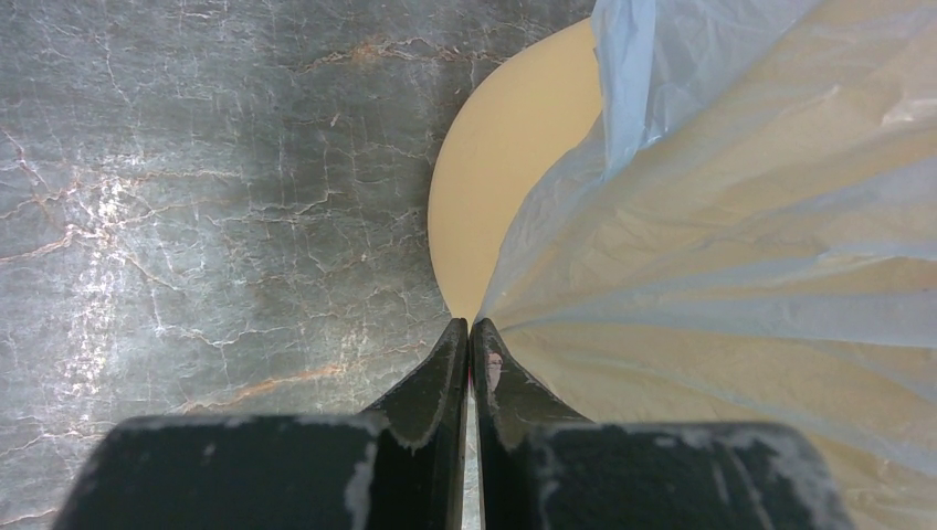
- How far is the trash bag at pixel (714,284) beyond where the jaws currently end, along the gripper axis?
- 7.1 cm.
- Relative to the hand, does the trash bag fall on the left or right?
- Right.
